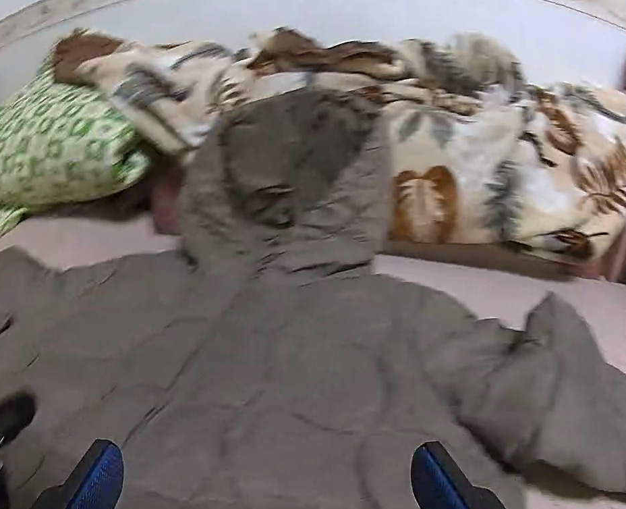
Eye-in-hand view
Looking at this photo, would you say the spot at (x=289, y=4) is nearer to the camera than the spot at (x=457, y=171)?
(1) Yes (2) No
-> (2) No
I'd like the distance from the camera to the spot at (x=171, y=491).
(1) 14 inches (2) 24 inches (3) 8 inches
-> (3) 8 inches
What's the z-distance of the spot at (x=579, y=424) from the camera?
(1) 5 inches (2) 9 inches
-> (2) 9 inches
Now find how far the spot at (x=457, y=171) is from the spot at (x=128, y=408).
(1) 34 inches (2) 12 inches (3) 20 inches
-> (3) 20 inches
